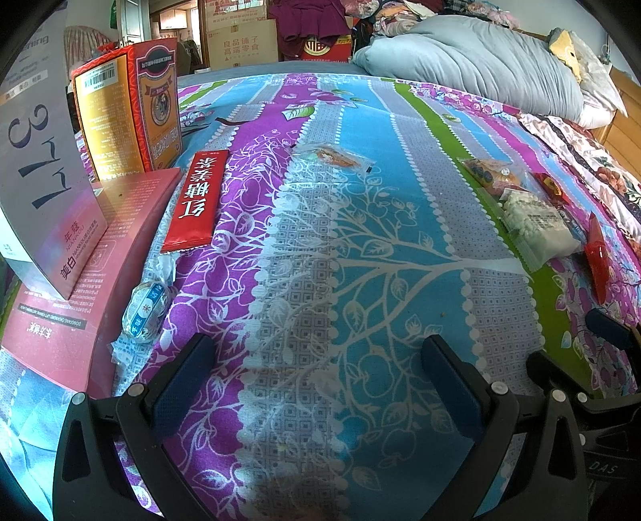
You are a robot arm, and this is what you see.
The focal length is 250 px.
The z-distance from the camera to the patterned bedspread at (321,249) is 13.9 centimeters.
Subtracting the depth of the wrapped candy at (144,309) from that of the long red packet at (198,202) gives 5.3 centimeters.
Along the camera's viewing axis, point (390,447) is 7.7 centimeters out.
From the wrapped candy at (144,309) to point (319,451) it is 10.1 centimeters.
From where the picture was taken, point (319,451) is about 7.4 centimeters away.
The Euclidean distance from the long red packet at (198,202) to the patterned bedspread at (321,249) measures 9.0 centimeters.
Point (270,61) has a depth from the camera of 106.0 centimeters.
